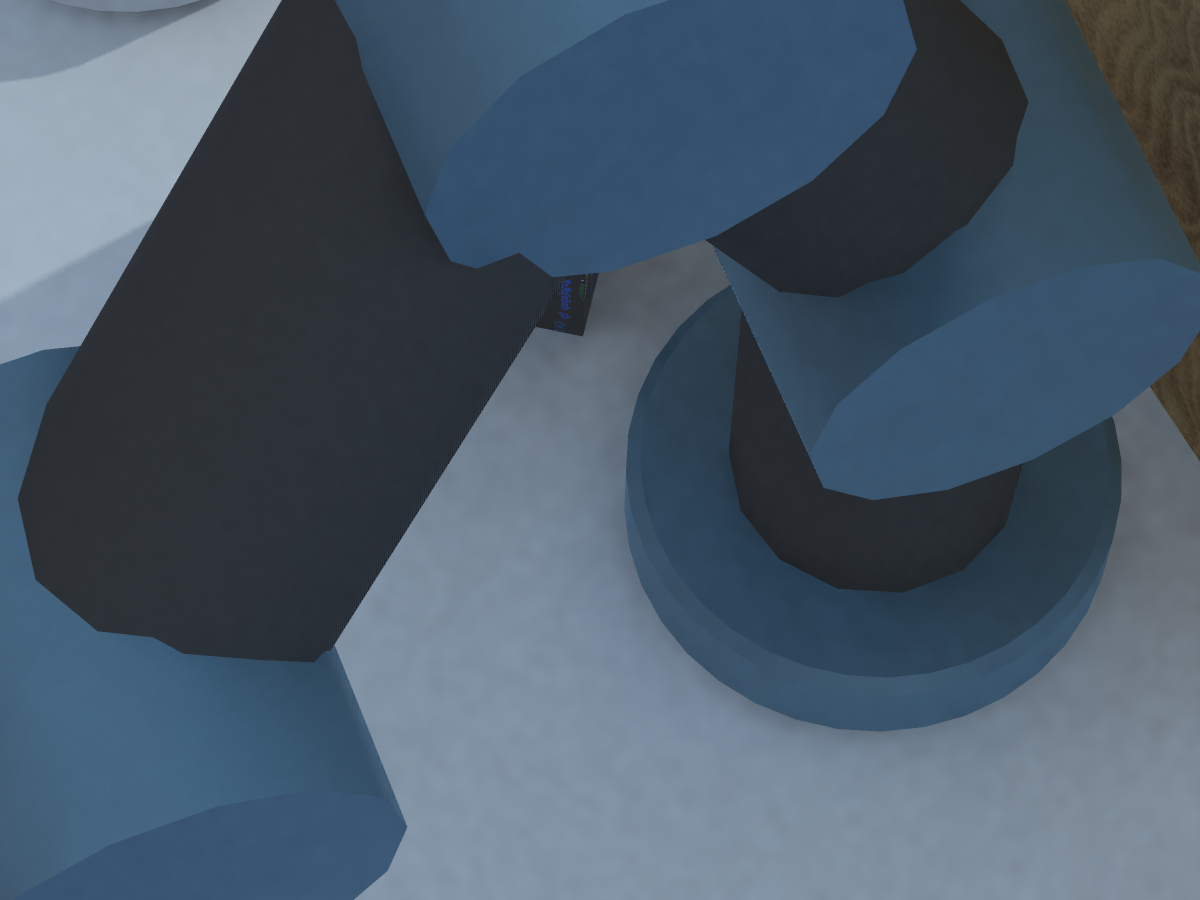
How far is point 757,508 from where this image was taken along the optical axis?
1.239m

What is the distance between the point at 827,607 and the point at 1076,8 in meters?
0.183

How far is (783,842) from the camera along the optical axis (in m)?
1.248

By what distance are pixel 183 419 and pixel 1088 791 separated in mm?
403

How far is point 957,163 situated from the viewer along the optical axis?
1032 millimetres

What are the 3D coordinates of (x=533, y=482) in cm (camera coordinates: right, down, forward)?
(-2.0, 1.0, 129.5)

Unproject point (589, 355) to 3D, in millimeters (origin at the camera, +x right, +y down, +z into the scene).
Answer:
(-3, -28, 1314)

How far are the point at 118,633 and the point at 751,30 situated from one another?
202 millimetres

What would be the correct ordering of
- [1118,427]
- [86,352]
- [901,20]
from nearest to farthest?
1. [901,20]
2. [86,352]
3. [1118,427]

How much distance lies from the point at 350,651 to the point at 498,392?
0.094 meters

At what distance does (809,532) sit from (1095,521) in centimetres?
9.0

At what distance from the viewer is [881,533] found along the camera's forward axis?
1208 millimetres

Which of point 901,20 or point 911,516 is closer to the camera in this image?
point 901,20

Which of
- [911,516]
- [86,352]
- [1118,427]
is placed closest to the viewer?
[86,352]

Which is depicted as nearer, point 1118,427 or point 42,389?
point 42,389

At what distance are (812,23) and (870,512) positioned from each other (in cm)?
32.8

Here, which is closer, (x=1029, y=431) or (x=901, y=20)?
(x=901, y=20)

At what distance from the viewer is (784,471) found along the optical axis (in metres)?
1.198

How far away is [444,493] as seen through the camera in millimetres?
1294

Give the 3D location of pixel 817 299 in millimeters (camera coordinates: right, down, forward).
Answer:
(53, -37, 1066)

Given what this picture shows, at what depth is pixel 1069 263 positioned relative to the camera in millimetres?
1046

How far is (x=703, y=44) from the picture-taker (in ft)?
2.876

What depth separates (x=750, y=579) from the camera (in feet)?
4.083
